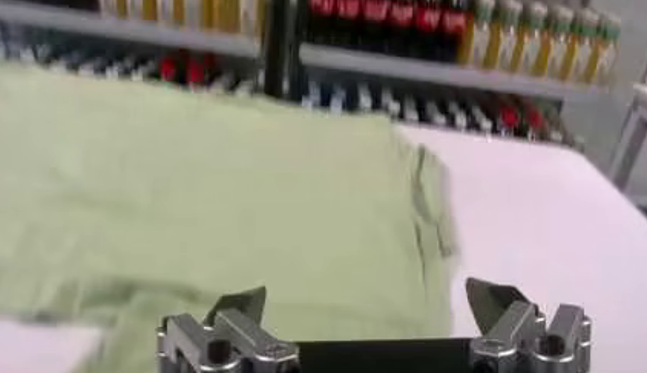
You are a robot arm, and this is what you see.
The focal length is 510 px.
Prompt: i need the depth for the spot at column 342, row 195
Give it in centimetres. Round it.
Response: 38

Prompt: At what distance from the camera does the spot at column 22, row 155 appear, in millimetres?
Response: 362

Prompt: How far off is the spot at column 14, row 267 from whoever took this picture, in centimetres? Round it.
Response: 27

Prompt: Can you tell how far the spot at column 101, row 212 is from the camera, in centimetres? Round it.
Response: 32

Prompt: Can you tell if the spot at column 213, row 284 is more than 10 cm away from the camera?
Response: Yes

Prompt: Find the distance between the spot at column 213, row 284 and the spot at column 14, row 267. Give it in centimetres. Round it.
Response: 10

